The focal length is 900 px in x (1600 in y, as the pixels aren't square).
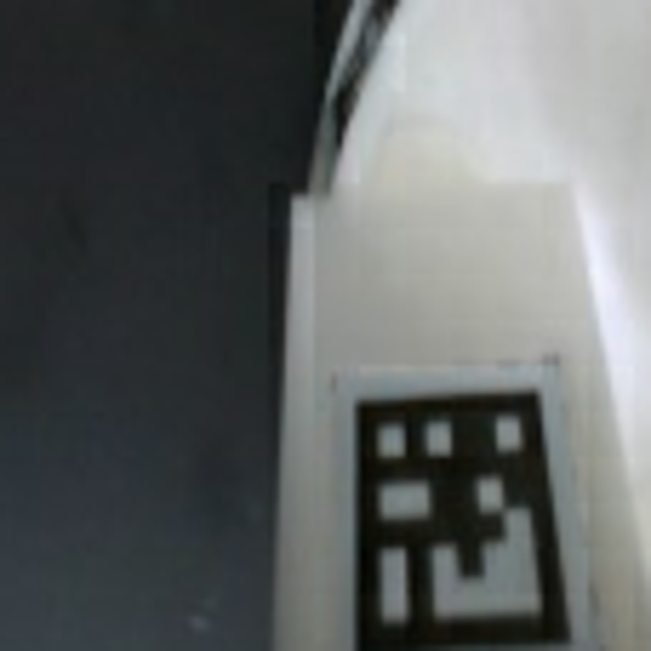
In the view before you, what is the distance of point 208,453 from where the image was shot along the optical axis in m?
0.15

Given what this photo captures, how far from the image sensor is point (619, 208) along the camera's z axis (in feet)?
0.46

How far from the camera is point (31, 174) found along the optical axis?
144 millimetres

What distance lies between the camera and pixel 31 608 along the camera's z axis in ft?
0.52

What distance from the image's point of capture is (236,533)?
6.23 inches

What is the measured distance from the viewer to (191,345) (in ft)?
0.49

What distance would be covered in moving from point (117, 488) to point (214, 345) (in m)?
0.02

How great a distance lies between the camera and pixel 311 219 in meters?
0.09

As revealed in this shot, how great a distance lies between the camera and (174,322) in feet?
0.49

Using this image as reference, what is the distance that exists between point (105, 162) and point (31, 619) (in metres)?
0.05

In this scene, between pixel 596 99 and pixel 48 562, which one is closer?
pixel 596 99

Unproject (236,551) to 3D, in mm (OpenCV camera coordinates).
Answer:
(-15, 22, 159)

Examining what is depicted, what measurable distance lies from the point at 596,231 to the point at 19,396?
0.308 feet

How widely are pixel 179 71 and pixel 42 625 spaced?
0.06m

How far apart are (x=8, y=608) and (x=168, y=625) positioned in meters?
0.03

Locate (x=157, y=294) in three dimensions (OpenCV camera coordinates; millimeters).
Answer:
(-27, -3, 149)

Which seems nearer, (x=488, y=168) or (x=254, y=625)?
(x=488, y=168)

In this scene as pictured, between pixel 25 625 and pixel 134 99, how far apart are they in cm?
5.6

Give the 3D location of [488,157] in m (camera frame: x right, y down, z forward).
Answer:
(0.025, -0.015, 0.137)

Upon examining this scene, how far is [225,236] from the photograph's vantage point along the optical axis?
0.15m
